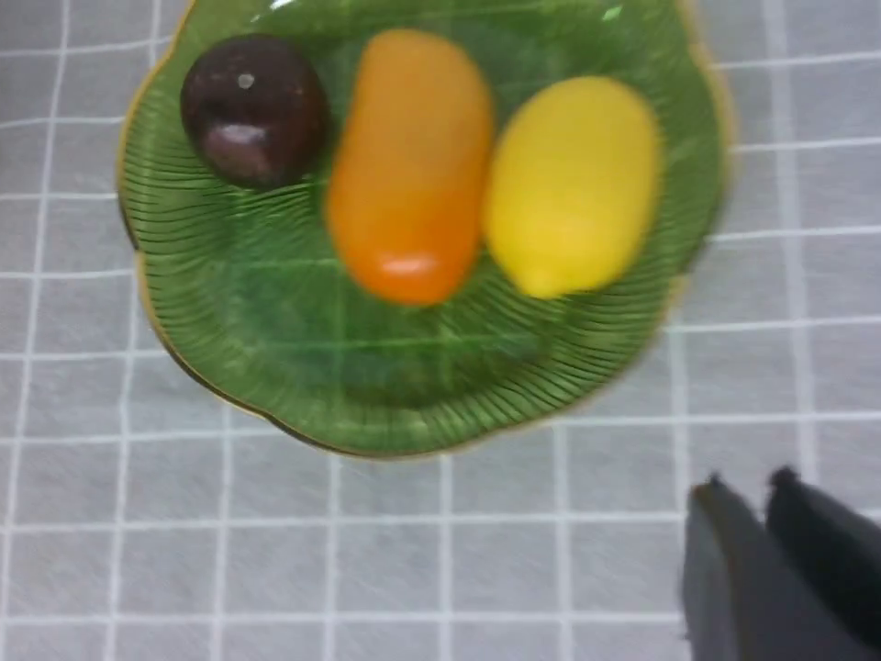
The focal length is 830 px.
How wide is the lemon from the gripper's point of view?
Answer:
Approximately 6.5 cm.
